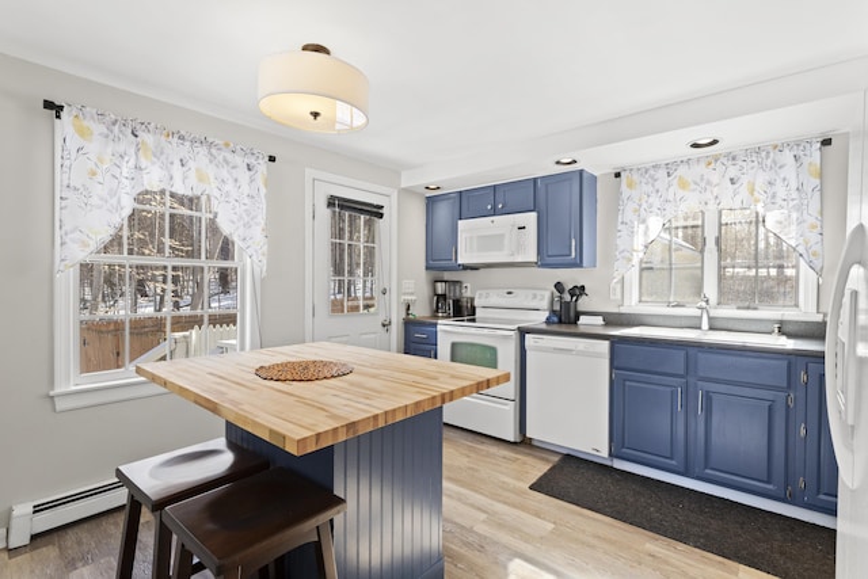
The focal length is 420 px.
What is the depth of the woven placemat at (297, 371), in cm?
164.3
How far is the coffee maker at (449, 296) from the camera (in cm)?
435.2
